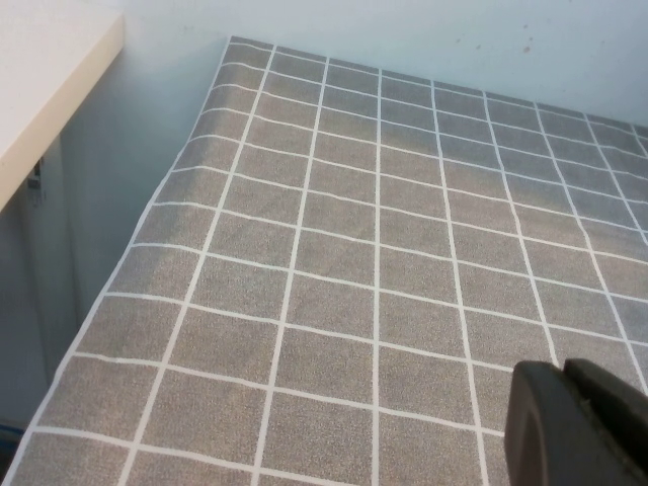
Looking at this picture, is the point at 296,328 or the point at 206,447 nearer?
the point at 206,447

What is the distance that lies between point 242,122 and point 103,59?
0.500ft

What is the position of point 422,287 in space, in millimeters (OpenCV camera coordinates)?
(60, 21, 356)

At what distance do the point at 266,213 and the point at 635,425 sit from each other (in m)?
0.304

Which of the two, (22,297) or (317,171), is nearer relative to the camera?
(317,171)

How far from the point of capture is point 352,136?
47.5 cm

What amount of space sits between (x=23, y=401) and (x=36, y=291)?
226mm

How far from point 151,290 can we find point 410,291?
144mm

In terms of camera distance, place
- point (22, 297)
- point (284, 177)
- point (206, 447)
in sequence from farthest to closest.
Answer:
1. point (22, 297)
2. point (284, 177)
3. point (206, 447)

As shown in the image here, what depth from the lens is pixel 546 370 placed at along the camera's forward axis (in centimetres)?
10.5

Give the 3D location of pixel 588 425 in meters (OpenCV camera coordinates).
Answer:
(0.038, 0.025, 0.086)

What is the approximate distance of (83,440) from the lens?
0.795 ft

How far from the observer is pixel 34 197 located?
2.031 ft

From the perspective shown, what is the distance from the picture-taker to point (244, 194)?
38.7 centimetres

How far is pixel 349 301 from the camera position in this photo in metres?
0.335

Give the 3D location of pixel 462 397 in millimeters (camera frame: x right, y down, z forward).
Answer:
(69, 72, 300)

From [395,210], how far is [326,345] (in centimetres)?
13.7

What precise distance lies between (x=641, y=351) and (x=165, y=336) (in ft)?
0.869

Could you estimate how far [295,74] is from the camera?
1.744 ft

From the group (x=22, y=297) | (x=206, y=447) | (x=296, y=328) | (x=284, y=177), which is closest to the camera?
(x=206, y=447)

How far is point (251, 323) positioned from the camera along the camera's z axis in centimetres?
30.7

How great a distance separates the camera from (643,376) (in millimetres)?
338

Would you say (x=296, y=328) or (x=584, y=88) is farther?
(x=584, y=88)
